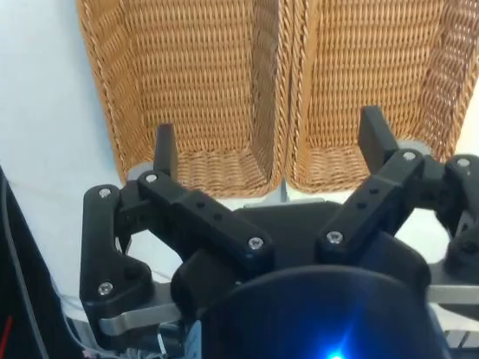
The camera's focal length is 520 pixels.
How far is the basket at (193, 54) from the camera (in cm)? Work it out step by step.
Actual span: about 19.7 cm
Edge pixels: (98, 89), (288, 89)
Apparent span = 288 - 98 = 190 px
Distance = focal length * actual span / apparent span = 520 * 19.7 / 190 = 53.9 cm
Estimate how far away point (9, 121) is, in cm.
65.7
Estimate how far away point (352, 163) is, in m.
0.649
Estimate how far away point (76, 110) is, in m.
0.644
